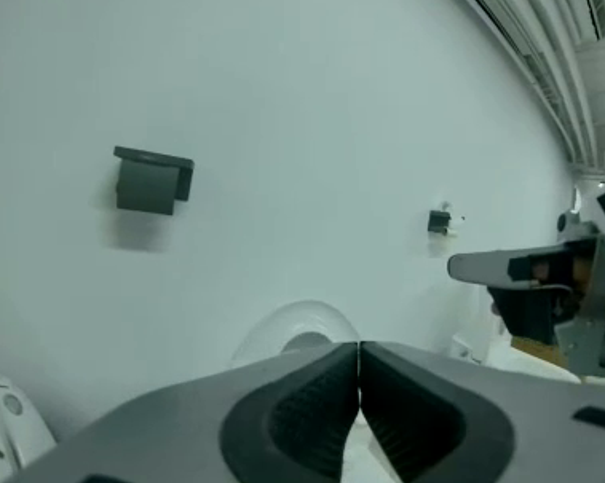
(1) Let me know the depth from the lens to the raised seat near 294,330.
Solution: 512 mm.
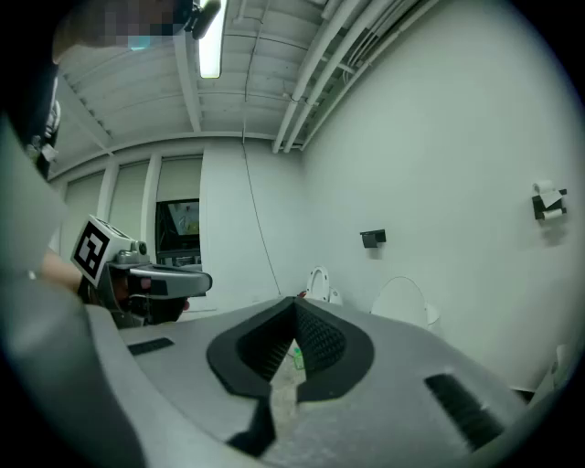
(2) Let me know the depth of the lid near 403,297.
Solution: 570 mm.
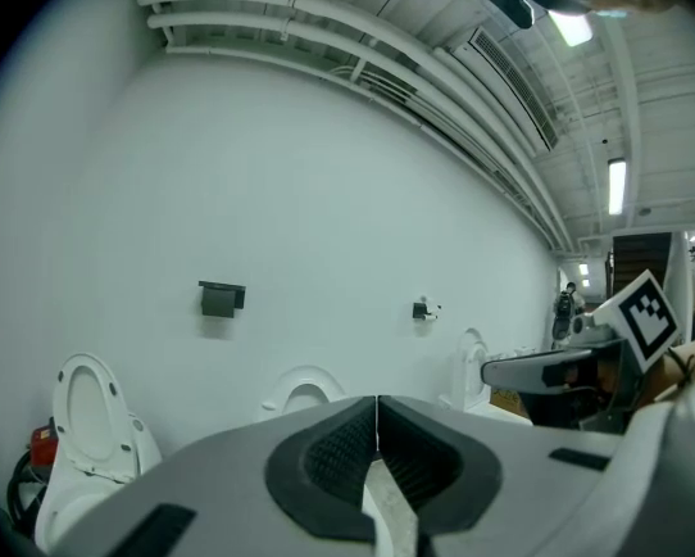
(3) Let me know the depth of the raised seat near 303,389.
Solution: 630 mm.
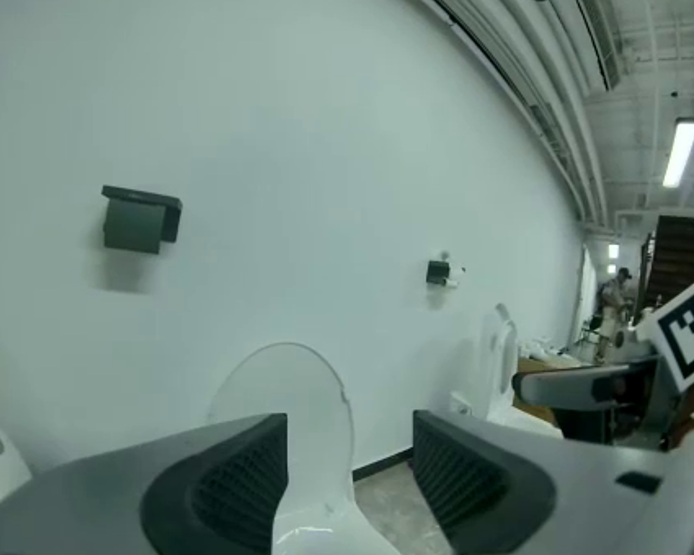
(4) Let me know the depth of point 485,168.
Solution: 1309 mm.
